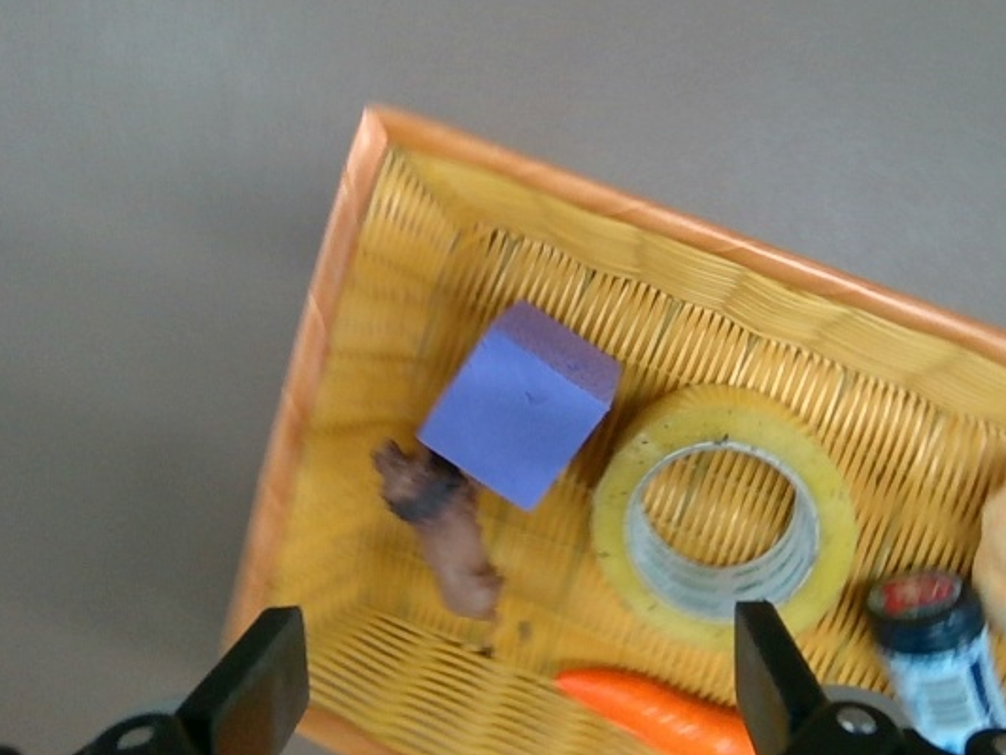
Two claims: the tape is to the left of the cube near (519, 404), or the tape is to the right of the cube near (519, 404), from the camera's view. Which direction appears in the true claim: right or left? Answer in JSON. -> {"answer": "right"}
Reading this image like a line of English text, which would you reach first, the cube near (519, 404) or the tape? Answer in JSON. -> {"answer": "the cube"}
